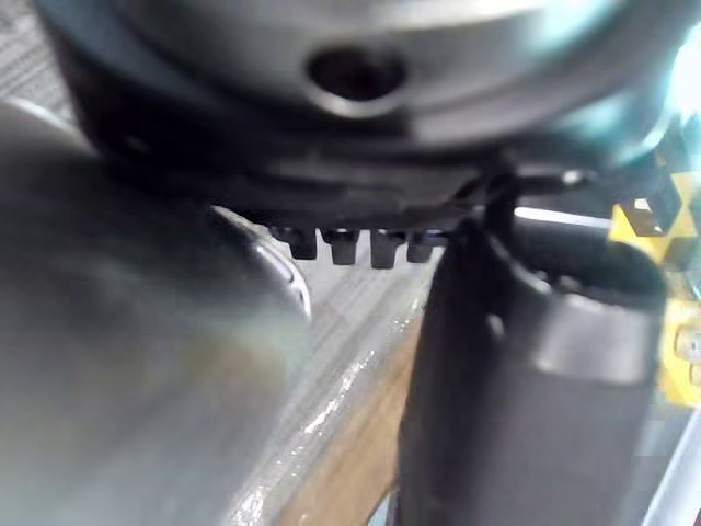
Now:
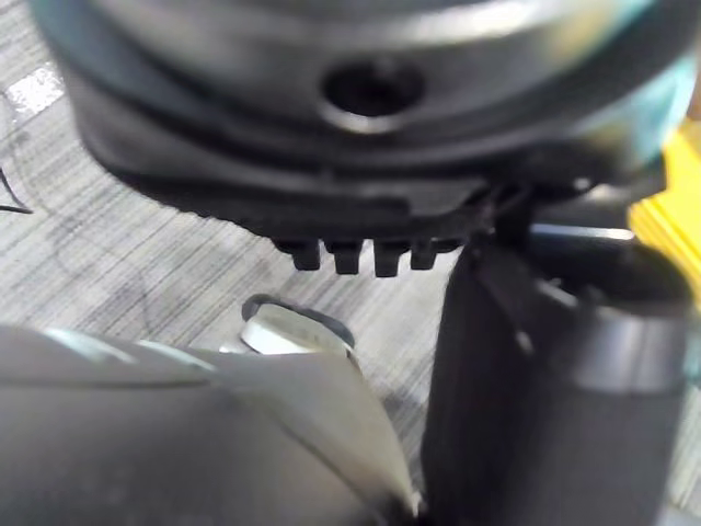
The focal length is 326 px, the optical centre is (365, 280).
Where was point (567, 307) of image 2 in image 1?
on the gripper
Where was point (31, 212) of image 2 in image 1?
out of view
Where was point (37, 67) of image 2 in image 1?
out of view
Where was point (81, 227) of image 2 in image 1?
out of view
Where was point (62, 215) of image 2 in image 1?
out of view
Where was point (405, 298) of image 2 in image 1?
hidden
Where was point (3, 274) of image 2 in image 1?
out of view
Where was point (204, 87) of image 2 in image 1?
moved
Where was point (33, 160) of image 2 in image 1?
out of view
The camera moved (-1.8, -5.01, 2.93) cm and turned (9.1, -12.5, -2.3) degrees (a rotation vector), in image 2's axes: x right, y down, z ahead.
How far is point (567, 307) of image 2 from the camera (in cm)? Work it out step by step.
In image 1: it moves with the camera, so can't triangulate
Estimated depth ≈ 4.0 cm
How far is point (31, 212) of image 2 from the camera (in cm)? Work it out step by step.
In image 1: out of view, so can't triangulate
Estimated depth ≈ 50.6 cm
